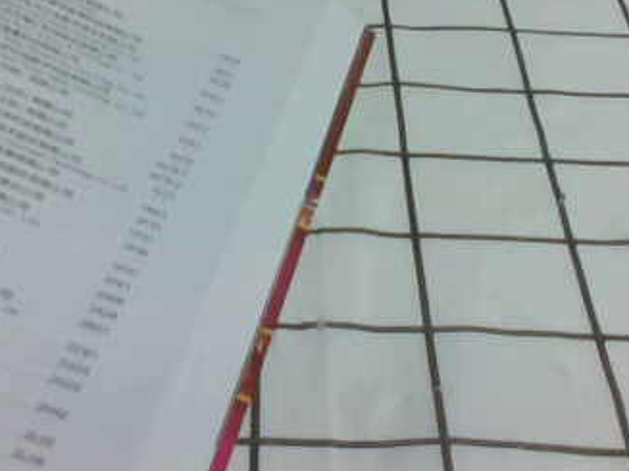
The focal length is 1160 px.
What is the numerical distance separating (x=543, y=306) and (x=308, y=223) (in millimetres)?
70

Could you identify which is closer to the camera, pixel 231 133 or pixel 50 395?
pixel 50 395

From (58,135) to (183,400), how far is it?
0.359 ft

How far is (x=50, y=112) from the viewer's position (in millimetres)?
361

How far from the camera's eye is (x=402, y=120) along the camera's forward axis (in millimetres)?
383

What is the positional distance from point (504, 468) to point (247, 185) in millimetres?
112

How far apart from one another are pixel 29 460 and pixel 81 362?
0.100ft

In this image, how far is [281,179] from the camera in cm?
34.8

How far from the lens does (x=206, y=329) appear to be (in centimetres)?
30.2

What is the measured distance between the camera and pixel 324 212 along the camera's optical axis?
1.135ft

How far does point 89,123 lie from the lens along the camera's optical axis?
14.15 inches

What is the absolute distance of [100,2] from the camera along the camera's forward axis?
408mm

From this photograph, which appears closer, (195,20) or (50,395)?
(50,395)

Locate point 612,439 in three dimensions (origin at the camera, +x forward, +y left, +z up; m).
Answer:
(0.299, -0.075, -0.051)

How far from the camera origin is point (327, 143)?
0.361 m

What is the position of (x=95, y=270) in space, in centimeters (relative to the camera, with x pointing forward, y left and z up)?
(31.5, 5.9, -0.9)

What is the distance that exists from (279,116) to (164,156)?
42mm

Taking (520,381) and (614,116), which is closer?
(520,381)

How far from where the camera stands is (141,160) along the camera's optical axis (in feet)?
1.144

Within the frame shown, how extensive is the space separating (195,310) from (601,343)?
11.1cm

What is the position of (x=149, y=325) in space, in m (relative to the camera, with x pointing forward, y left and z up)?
(0.302, 0.043, -0.023)
